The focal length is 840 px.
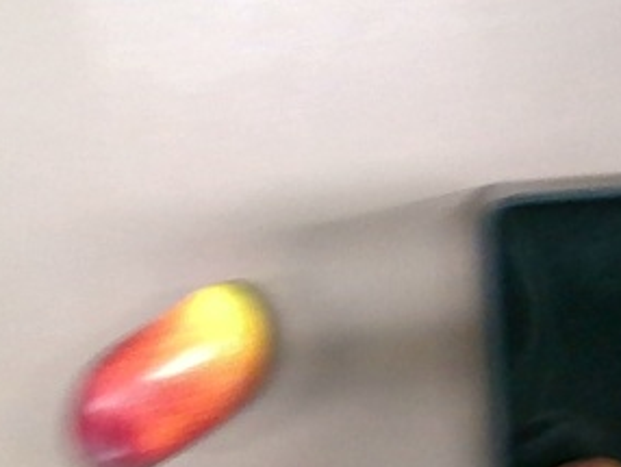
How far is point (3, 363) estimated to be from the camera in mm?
469

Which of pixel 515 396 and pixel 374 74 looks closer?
pixel 374 74

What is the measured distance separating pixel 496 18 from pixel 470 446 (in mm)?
233

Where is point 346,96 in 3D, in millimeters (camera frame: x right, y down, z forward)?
(19, -70, 434)

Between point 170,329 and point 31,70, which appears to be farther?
point 31,70

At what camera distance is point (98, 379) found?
1.347ft

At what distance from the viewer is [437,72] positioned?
43.0cm

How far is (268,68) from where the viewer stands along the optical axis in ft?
1.42

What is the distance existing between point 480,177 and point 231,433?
0.648 feet

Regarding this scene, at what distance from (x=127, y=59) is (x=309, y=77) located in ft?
0.31

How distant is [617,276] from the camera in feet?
1.46

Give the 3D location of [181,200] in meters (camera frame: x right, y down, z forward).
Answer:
(-0.068, -0.017, 0.448)

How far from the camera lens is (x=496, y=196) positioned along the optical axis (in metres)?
0.44

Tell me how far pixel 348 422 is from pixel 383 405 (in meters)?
0.02

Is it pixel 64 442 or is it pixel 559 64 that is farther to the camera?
pixel 64 442

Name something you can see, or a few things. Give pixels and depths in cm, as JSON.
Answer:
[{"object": "red-yellow oblong fruit", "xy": [172, 376], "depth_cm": 40.5}]

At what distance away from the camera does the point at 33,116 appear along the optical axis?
44.3 centimetres

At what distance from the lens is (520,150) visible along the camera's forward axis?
435 mm
